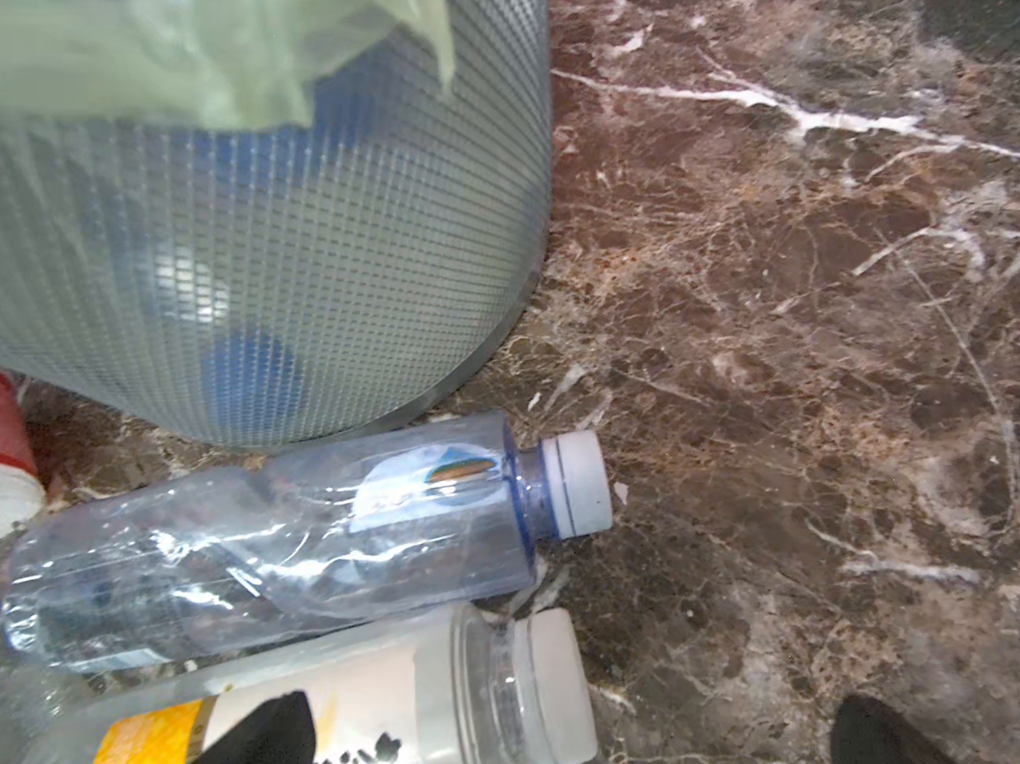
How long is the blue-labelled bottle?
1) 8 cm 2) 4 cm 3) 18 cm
3)
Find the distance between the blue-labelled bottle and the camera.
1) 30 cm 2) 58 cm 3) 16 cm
3)
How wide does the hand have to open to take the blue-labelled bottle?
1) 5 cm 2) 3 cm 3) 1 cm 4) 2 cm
1)
